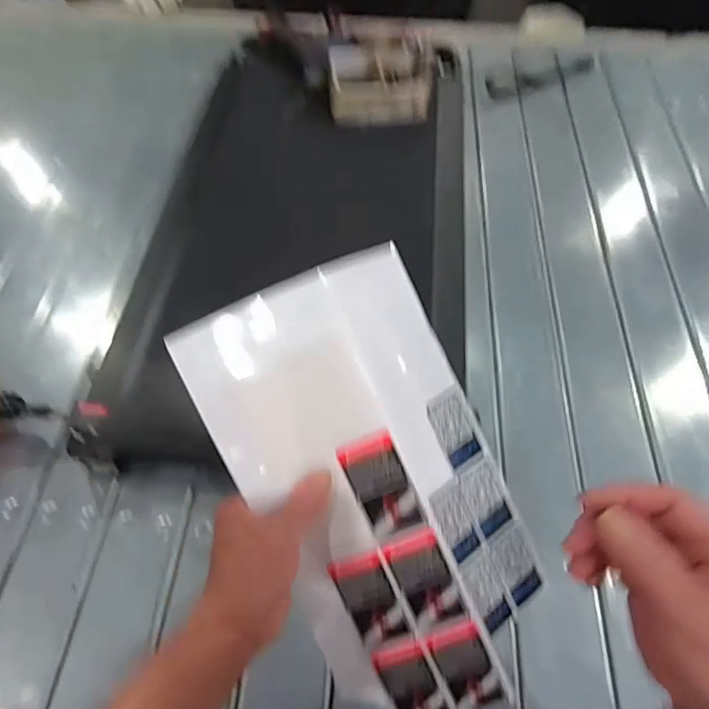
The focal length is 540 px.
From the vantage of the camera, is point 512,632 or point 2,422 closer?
point 512,632

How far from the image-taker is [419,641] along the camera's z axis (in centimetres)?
33.0

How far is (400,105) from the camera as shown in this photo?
1.07 meters

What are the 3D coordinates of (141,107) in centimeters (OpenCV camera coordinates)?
(-55.3, -61.8, 140.7)

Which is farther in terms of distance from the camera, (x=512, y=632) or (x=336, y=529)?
(x=512, y=632)

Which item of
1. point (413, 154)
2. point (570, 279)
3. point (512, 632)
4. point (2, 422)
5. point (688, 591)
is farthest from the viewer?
point (413, 154)

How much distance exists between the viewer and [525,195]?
1.12 meters

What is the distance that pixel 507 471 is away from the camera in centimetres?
71.9

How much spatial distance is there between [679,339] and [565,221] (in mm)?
292

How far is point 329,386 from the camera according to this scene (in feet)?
1.05

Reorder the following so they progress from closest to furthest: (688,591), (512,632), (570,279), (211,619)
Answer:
(688,591) → (211,619) → (512,632) → (570,279)

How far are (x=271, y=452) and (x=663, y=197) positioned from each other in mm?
1137

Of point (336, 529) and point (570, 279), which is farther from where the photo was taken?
point (570, 279)

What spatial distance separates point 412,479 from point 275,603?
109mm

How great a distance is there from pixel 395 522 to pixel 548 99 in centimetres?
126.5

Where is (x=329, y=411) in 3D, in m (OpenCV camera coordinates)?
(-0.017, 0.036, 0.320)

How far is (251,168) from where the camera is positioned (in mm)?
1136

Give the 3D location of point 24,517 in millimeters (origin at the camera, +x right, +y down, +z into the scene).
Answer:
(-424, 210, 628)

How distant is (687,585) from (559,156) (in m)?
1.09

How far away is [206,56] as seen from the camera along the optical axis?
54.97 inches

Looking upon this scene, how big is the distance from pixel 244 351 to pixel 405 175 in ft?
2.93

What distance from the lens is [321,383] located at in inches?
12.50

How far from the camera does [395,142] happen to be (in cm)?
110.7
